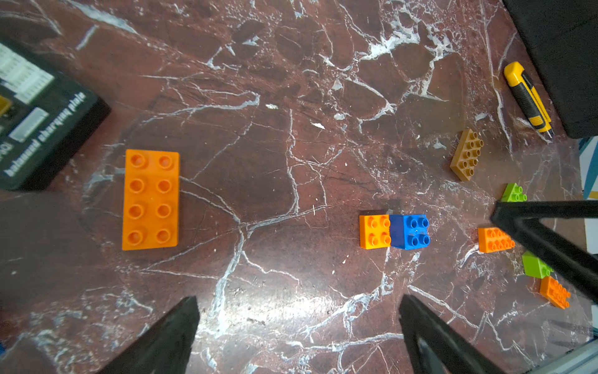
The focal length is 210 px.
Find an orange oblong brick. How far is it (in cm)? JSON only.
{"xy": [495, 240], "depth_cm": 29.7}
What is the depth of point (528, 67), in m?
0.393
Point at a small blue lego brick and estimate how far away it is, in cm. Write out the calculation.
Position in the image: (410, 237)
Endpoints: (389, 232), (427, 232)
Apparent span = 427 - 389 = 38 px
True span: about 3.7 cm
Depth = focal length * true span / apparent span = 210 * 3.7 / 38 = 20.4 cm
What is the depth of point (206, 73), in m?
0.173
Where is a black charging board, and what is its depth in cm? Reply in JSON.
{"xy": [53, 112], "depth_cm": 12.2}
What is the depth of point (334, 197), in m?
0.212
